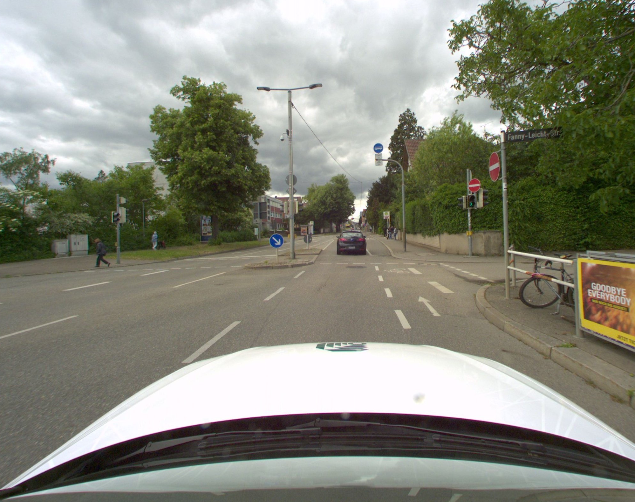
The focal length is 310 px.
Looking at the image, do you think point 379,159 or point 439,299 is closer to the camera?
point 439,299

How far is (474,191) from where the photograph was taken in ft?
42.9

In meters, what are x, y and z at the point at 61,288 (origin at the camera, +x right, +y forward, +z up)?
(-7.96, 10.35, -1.12)

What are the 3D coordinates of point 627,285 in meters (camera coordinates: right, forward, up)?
(3.20, 3.01, -0.35)

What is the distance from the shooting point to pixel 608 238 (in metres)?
13.0

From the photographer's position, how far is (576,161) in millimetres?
5604

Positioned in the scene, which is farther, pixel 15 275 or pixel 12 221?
pixel 12 221

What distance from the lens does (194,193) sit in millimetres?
25782

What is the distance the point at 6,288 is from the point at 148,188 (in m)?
21.5

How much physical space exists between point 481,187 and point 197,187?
67.5 feet

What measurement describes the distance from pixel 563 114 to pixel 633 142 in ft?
6.29

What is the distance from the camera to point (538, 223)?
43.9 ft

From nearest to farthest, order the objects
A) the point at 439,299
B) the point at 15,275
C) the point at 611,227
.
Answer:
1. the point at 439,299
2. the point at 611,227
3. the point at 15,275

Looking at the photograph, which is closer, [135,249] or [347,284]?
[347,284]

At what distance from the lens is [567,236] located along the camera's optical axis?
13.3m

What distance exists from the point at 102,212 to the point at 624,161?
28.7 m

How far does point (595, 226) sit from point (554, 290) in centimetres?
1233

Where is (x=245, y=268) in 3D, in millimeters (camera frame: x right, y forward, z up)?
(-2948, 13226, -665)

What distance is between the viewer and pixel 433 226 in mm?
17106

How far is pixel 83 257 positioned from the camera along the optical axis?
20.8 m

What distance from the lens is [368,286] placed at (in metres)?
8.13

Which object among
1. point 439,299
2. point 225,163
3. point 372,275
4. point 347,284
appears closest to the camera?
point 439,299

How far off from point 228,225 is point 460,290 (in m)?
41.1
